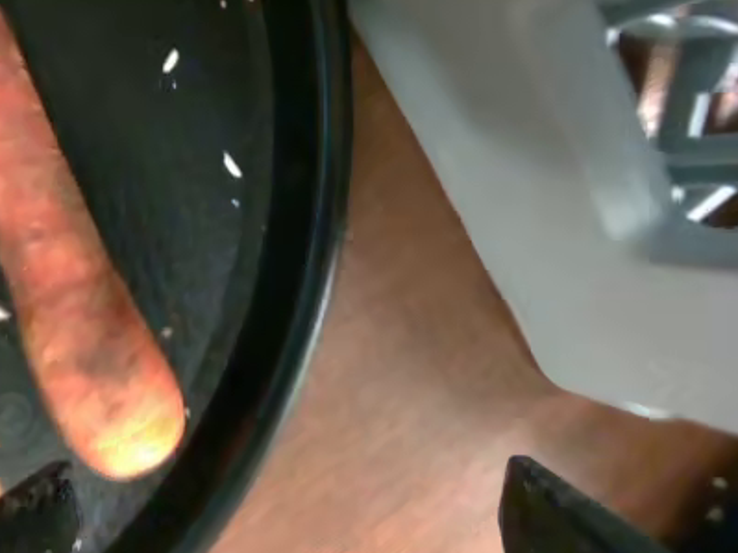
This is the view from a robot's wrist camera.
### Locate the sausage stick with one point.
x=45, y=222

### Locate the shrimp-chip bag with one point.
I can't find the shrimp-chip bag in this picture.

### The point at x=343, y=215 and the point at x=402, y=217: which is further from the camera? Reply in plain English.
Of the point at x=343, y=215 and the point at x=402, y=217, the more remote from the camera is the point at x=402, y=217.

